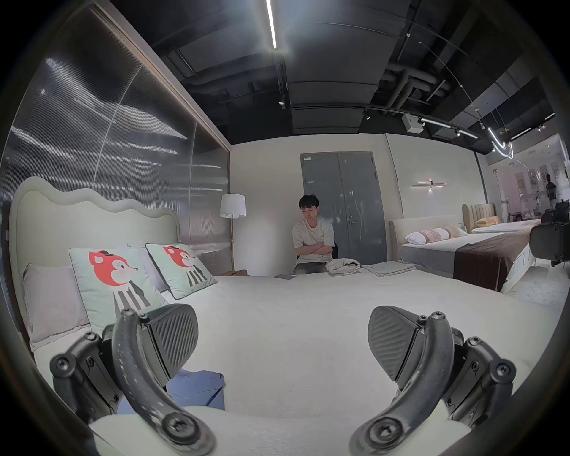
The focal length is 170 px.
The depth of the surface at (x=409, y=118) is 2.58 m.
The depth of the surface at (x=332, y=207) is 2.84 m.
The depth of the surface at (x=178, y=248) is 1.01 m.
